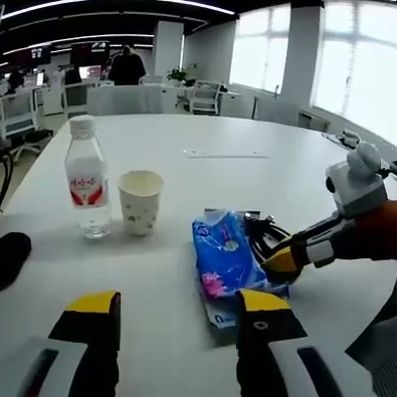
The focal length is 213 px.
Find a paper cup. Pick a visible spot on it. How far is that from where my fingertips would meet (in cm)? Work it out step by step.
Where the fingertips would meet: at (174, 282), depth ≈ 12.4 cm
Paper cup: at (140, 202), depth ≈ 27.0 cm
Ahead = object depth − fingertip depth = 27.0 − 12.4 = 14.6 cm
Right of the fingertips ≈ -4.6 cm
Down from the fingertips ≈ -4.7 cm
Straight-line distance = √(ahead² + right² + down²) = √(14.6² + (-4.6)² + (-4.7)²) = 16.0 cm
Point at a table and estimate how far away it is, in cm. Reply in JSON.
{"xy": [252, 167], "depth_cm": 57.6}
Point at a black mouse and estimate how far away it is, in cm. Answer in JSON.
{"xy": [6, 260], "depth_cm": 21.2}
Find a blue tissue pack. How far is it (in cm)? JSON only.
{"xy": [220, 262], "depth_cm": 24.8}
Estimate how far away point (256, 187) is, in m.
0.476
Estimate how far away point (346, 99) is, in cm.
181.1
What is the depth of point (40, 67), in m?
2.430
